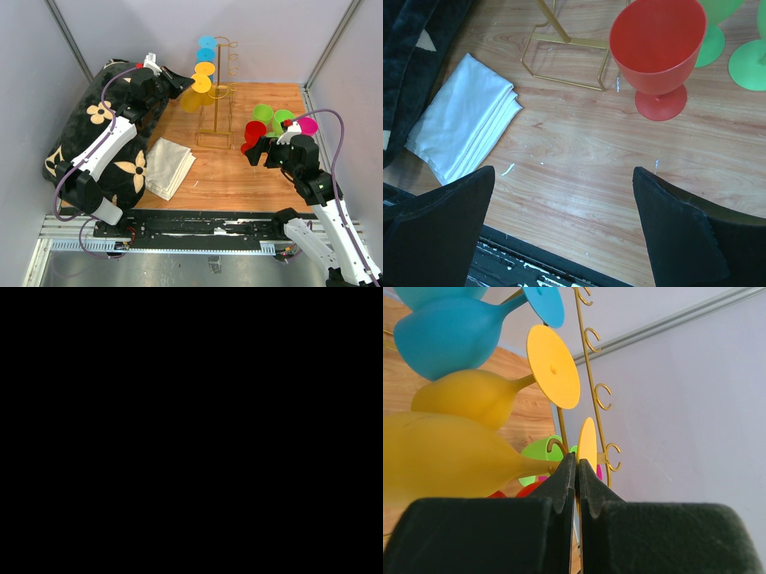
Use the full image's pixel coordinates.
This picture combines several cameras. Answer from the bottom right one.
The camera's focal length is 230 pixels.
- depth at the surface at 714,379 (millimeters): 661
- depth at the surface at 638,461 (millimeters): 760
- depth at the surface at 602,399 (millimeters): 817
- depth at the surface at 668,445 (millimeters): 718
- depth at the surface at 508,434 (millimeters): 610
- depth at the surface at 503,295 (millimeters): 485
